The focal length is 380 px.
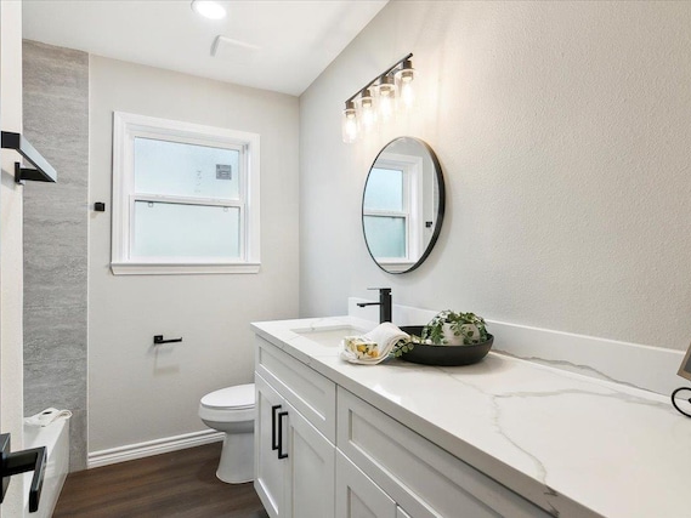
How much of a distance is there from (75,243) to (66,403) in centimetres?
93

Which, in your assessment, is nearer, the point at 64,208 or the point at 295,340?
the point at 295,340

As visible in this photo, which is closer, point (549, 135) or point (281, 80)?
point (549, 135)

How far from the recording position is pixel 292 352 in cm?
140

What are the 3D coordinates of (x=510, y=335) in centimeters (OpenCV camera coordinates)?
(54, 25, 122)

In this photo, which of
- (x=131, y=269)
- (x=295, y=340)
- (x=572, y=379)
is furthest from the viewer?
(x=131, y=269)

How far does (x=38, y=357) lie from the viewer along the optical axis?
218 centimetres

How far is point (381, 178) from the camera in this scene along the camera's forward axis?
189 cm

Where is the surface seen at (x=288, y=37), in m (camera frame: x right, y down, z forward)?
(-0.32, -1.27, 2.18)

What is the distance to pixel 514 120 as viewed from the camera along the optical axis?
1231mm

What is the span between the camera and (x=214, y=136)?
267 cm

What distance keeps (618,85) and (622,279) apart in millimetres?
498

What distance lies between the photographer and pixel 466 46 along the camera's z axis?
1.42m

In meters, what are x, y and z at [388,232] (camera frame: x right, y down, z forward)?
(0.21, -0.13, 1.85)

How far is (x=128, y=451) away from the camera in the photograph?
239 cm

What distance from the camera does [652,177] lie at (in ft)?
2.90

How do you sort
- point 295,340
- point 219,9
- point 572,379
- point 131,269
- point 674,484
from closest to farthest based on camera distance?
point 674,484 < point 572,379 < point 295,340 < point 219,9 < point 131,269

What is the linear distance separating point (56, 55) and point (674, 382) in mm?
3168

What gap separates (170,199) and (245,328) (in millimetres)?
1023

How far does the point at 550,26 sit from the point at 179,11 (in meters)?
1.79

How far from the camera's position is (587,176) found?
1.02 m

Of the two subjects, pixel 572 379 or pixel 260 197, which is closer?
pixel 572 379

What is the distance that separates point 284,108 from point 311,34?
0.80 metres
